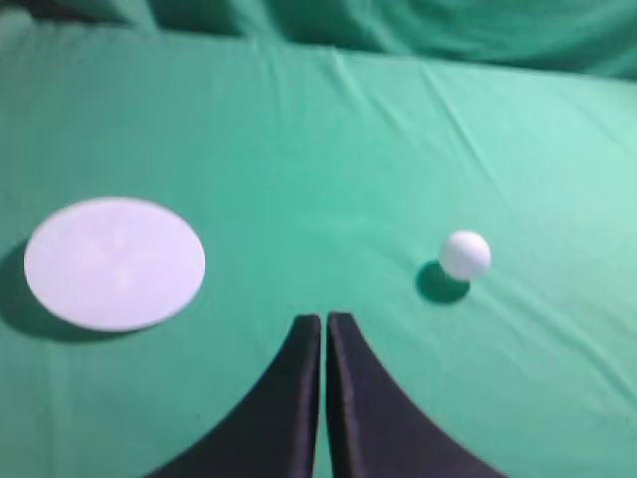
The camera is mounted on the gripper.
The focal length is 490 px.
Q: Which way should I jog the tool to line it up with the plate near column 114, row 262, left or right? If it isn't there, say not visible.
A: To line up with the plate near column 114, row 262, the gripper must shift left.
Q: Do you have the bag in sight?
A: no
